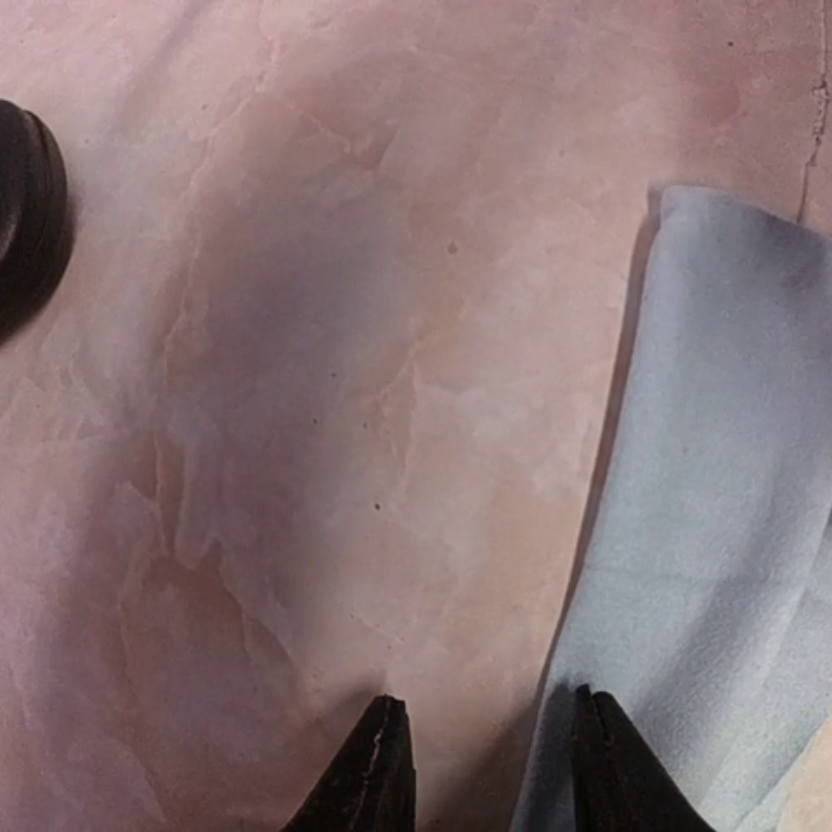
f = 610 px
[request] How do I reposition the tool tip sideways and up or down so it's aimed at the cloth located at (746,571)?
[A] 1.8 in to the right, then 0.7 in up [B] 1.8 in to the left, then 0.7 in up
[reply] [A] 1.8 in to the right, then 0.7 in up
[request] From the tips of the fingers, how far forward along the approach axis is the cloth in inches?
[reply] 0.6 in
